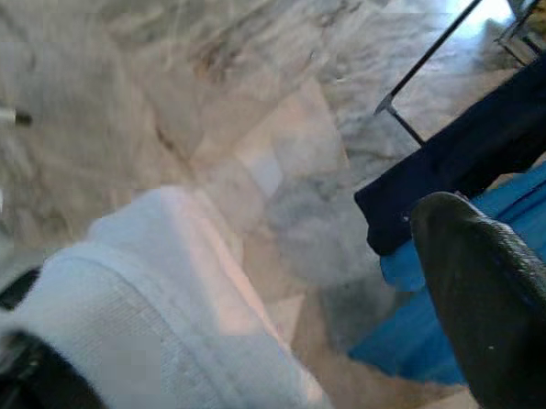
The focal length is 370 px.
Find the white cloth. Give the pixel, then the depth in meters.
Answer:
[150, 286], 0.071 meters

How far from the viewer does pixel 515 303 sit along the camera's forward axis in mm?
62

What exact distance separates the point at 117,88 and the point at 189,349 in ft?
3.56

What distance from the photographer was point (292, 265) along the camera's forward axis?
916 mm

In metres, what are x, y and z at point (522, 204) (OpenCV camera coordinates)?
(0.255, 0.000, 0.373)

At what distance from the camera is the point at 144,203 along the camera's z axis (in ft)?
0.31

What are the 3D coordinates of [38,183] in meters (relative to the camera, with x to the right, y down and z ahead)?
(-0.562, -0.050, 0.891)

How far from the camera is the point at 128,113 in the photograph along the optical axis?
995 millimetres

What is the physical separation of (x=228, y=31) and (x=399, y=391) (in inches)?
44.21

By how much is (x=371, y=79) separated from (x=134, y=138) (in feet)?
2.51

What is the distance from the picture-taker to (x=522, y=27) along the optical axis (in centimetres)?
139.6

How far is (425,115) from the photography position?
1.19 m

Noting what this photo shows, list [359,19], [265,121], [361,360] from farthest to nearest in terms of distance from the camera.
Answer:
[359,19]
[265,121]
[361,360]

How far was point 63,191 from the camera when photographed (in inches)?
35.18

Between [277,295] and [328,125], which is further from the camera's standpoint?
[328,125]

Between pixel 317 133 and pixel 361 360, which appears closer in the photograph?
pixel 361 360

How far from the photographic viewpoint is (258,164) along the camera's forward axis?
3.300ft
